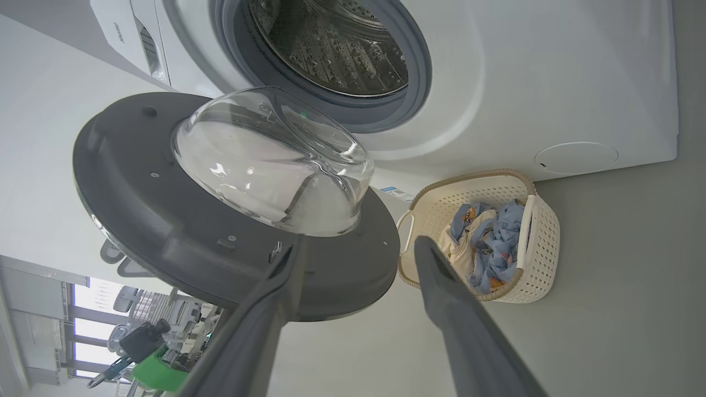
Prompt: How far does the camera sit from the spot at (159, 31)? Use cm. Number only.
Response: 42.1

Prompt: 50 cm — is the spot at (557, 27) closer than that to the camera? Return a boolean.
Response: True

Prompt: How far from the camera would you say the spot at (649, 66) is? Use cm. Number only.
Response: 23.8

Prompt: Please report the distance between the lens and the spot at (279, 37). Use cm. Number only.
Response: 52.0

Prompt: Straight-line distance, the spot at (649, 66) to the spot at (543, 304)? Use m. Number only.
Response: 0.358

